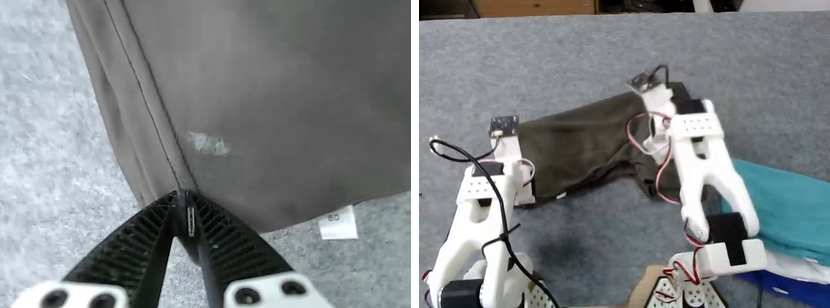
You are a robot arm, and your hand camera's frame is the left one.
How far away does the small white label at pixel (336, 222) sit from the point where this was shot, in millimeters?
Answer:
Roughly 146mm.
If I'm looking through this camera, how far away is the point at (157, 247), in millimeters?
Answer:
Roughly 96mm.
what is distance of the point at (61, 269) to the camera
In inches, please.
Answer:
Roughly 6.0in.
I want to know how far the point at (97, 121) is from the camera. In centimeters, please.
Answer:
Roughly 13.3cm.
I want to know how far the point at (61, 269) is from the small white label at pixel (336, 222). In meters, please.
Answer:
Roughly 0.142m.
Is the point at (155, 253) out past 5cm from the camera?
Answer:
Yes.
